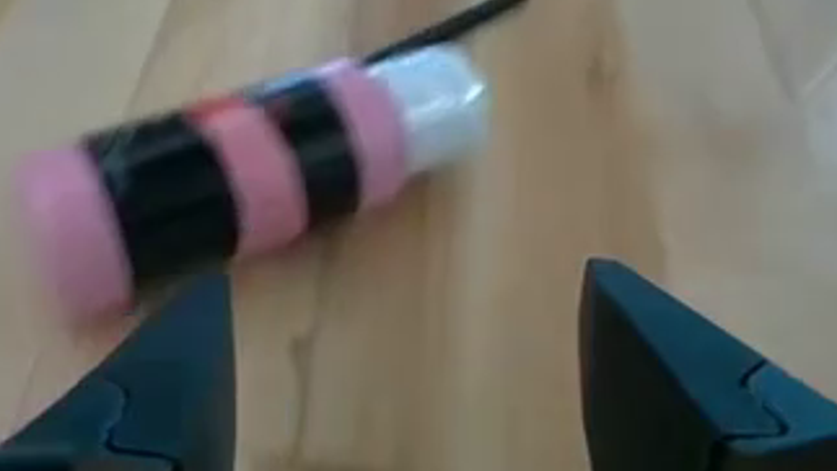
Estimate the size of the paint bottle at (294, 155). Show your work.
Actual size ≈ 10.3 cm
Endpoints: (33, 247), (486, 89)
Size in the image = sqrt((486 - 33)^2 + (247 - 89)^2) = 480 px
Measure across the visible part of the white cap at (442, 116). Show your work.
Actual size ≈ 2.6 cm
Endpoints: (417, 51), (458, 157)
Size in the image = sqrt((458 - 417)^2 + (157 - 51)^2) = 114 px
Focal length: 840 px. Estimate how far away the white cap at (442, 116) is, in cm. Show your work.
Distance = focal length * actual size / size in the image = 840 * 2.6 / 114 = 19.2 cm
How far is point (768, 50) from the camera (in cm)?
24.5
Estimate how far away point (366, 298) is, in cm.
18.0
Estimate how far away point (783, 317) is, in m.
0.183
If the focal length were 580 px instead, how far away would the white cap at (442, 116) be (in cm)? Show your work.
Distance = focal length * actual size / size in the image = 580 * 2.6 / 114 = 13.2 cm
